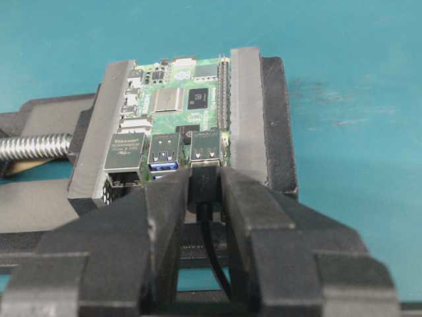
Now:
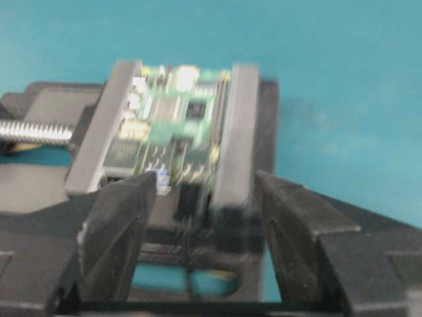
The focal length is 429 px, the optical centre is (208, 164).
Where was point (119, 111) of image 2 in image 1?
[116, 111]
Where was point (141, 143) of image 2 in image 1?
[143, 139]
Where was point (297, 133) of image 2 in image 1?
[308, 112]
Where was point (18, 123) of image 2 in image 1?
[15, 140]
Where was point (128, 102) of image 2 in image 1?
[125, 100]
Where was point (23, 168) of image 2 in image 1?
[24, 186]
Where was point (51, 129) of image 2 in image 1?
[48, 140]
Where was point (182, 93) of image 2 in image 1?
[181, 83]
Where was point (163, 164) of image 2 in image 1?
[170, 156]
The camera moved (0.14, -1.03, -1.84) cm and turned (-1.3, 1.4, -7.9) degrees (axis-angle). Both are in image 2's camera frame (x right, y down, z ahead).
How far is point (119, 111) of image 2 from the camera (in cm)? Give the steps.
Same point in image 1: (116, 111)
Lens distortion: small
Without the rotation = (116, 111) rotated by (1.3, -1.4, 7.9) degrees = (114, 88)
Parallax in y = 88 − 111 = -23 px
Pixels from centre = 88 − 164 = -76 px
Depth = (focal length × move down − pixels from centre × move ahead) ÷ parallax = (429 × (-1.03) − (-76) × (-1.84)) ÷ (-23) = (-441.87 − 139.84) ÷ (-23) = -581.71 ÷ (-23) = 25.3 cm
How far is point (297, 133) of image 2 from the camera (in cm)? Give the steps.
Same point in image 1: (308, 112)
Lens distortion: small
Without the rotation = (308, 112) rotated by (1.3, -1.4, 7.9) degrees = (304, 116)
Parallax in y = 116 − 133 = -17 px
Pixels from centre = 116 − 164 = -48 px
Depth = (focal length × move down − pixels from centre × move ahead) ÷ parallax = (429 × (-1.03) − (-48) × (-1.84)) ÷ (-17) = (-441.87 − 88.32) ÷ (-17) = -530.19 ÷ (-17) = 31.2 cm
